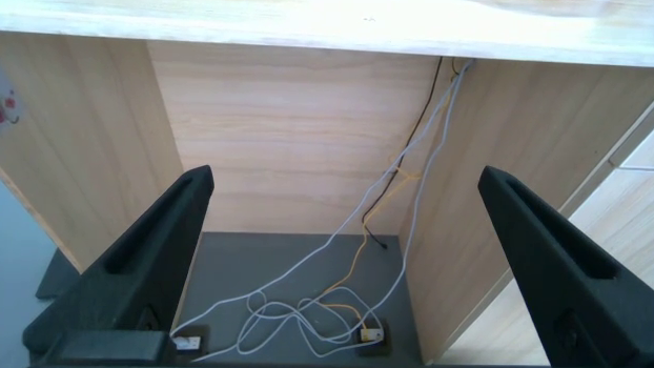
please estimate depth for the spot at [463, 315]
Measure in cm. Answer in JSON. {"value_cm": 82.6}
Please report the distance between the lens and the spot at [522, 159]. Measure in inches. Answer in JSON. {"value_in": 25.2}
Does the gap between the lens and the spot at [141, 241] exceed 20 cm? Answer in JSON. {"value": false}
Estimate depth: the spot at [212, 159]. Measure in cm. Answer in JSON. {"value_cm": 105.9}
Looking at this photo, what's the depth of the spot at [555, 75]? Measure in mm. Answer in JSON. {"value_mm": 571}
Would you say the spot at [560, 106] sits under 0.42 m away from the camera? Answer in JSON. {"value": false}
